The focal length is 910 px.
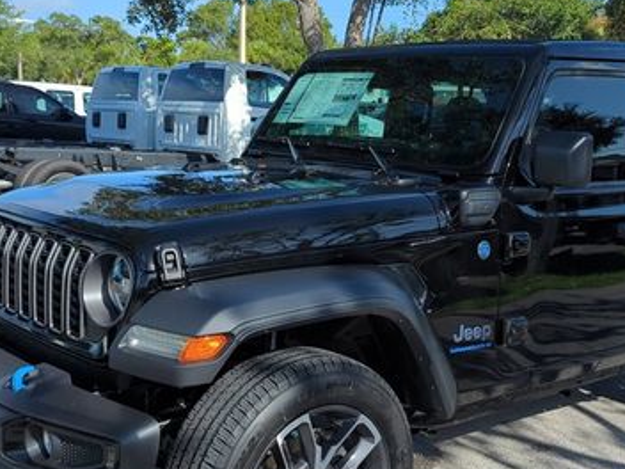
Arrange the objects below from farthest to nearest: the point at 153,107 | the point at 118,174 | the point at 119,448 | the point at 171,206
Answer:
1. the point at 153,107
2. the point at 118,174
3. the point at 171,206
4. the point at 119,448

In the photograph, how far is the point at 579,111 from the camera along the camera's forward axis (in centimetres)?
377

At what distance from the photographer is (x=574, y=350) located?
12.4ft

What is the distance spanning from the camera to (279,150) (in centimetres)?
434

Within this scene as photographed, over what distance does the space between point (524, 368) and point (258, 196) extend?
1.30m

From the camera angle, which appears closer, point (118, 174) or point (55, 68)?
point (118, 174)

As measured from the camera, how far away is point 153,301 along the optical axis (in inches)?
107

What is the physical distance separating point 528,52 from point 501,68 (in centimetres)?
12

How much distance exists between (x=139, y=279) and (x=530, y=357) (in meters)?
1.68

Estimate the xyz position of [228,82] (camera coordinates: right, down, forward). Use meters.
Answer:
(-1.19, -2.15, 13.05)

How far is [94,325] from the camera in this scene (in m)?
2.84

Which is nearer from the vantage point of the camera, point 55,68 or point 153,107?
point 153,107

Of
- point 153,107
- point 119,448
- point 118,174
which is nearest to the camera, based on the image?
point 119,448

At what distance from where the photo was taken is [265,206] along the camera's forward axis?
119 inches

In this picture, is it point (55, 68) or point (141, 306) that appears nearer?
point (141, 306)

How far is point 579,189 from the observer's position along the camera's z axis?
3663mm

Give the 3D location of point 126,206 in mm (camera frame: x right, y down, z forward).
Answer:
(-623, -92, 3105)

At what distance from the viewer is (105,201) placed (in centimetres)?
323

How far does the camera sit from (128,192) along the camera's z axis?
3333 mm

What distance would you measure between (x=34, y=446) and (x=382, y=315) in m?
1.14

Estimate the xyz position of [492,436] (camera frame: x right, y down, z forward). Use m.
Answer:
(0.91, 1.02, 4.53)

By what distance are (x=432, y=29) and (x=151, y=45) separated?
2220 cm

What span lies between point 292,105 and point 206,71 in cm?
905
